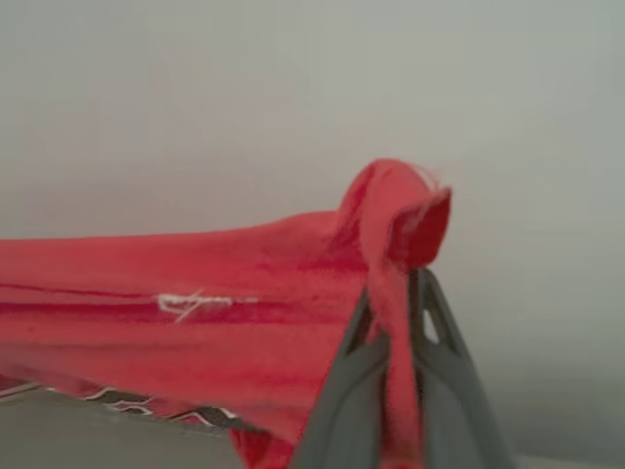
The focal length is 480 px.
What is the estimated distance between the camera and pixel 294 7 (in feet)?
0.717

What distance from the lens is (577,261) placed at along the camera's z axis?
25.6 cm

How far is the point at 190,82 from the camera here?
25.9cm

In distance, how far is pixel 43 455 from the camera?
0.321 meters

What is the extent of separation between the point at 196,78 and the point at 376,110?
0.092m

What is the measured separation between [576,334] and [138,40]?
0.306 m

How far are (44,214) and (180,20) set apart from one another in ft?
0.626

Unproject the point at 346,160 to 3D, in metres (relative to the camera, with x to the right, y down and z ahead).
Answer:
(0.019, -0.040, 0.261)

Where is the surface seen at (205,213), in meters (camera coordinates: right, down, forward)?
(-0.065, -0.013, 0.315)

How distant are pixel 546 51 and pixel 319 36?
10.1cm

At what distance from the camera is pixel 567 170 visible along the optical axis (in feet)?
0.735

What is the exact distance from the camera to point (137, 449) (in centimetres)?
31.9

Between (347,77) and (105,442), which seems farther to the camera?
(105,442)

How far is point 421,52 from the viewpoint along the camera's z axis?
213 millimetres

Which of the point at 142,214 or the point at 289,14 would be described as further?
the point at 142,214

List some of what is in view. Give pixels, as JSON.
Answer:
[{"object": "garment", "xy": [67, 297]}]

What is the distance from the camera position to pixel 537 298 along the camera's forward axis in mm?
282

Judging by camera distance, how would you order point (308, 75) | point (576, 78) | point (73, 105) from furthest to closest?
point (73, 105), point (308, 75), point (576, 78)
